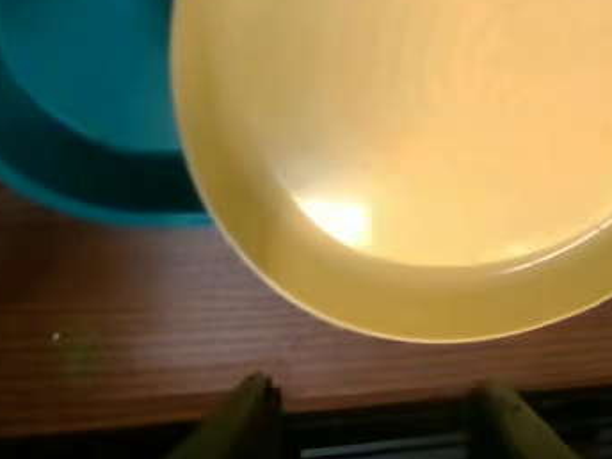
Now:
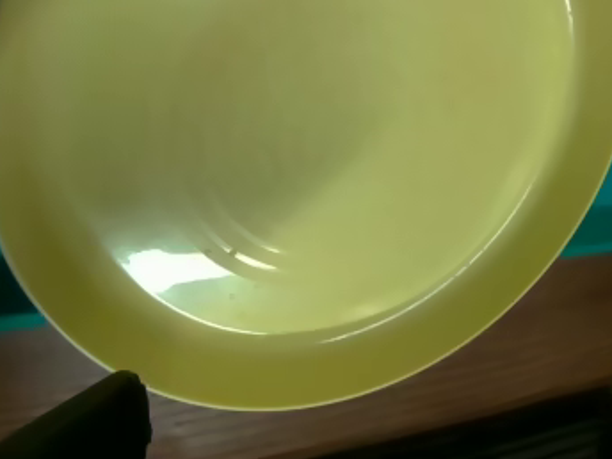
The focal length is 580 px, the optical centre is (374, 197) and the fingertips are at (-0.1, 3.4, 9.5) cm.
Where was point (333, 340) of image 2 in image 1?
[470, 279]
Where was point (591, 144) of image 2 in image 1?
out of view
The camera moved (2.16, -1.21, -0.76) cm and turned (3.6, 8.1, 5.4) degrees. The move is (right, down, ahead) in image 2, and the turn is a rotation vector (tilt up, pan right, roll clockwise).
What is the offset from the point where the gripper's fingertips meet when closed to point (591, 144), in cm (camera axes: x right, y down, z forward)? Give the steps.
Same point in image 1: out of view, so can't triangulate
Depth ≈ 20.1 cm
Right of the camera = (x − centre x) × depth ÷ focal length = (591 − 374) × 20.1 ÷ 580 = 7.5 cm
Down from the camera = (y − centre y) × depth ÷ focal length = (144 − 197) × 20.1 ÷ 580 = -1.8 cm
Offset = (right, down, depth) − fingertips = (7.5, -1.8, 20.1) − (-0.1, 3.4, 9.5) = (7.6, -5.2, 10.6) cm
Between the fingers? no
